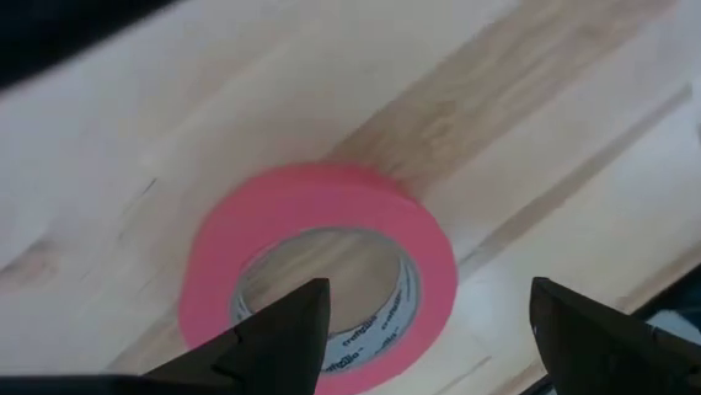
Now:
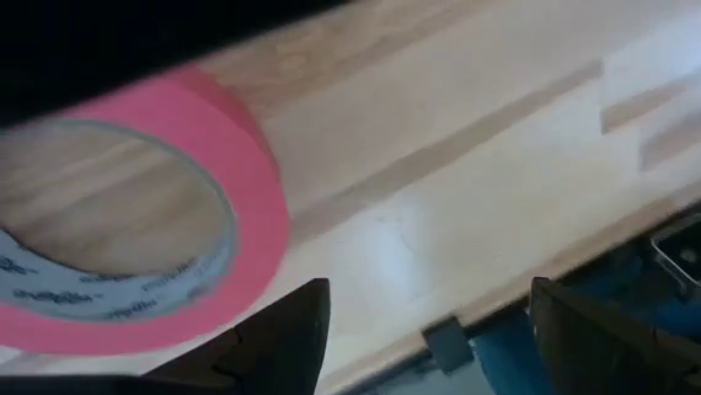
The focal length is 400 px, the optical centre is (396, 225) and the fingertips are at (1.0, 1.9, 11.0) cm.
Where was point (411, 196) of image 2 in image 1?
[521, 246]
